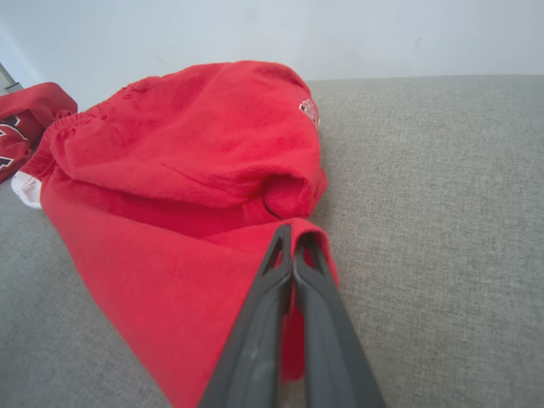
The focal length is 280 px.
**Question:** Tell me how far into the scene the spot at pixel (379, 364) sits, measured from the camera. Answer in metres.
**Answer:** 0.105 m

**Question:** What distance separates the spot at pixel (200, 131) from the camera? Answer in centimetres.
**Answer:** 19.5 cm

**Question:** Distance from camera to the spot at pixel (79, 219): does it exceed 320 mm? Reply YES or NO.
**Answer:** NO

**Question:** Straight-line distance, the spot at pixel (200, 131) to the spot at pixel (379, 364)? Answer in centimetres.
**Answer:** 17.1 cm

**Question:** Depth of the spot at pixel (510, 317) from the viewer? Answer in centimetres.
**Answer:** 10.0 cm

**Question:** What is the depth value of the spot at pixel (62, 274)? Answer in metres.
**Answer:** 0.210 m

